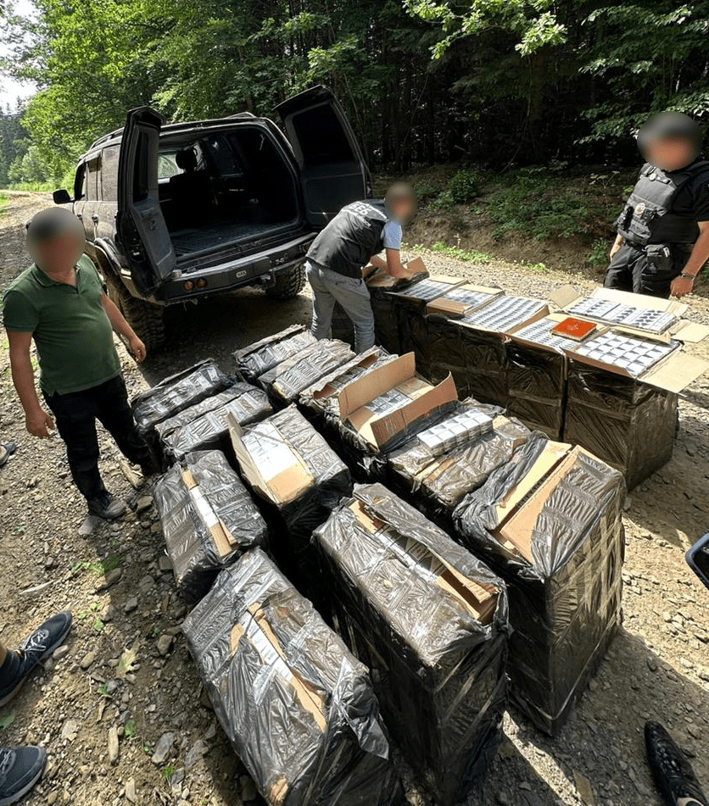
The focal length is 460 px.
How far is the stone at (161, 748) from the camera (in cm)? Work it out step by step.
Edges: (169, 732), (156, 765)
Real size: about 13.7 cm
Apparent size = sqrt((169 - 156)^2 + (765 - 732)^2) = 35 px
Depth = focal length * real size / apparent size = 460 * 13.7 / 35 = 180.1 cm
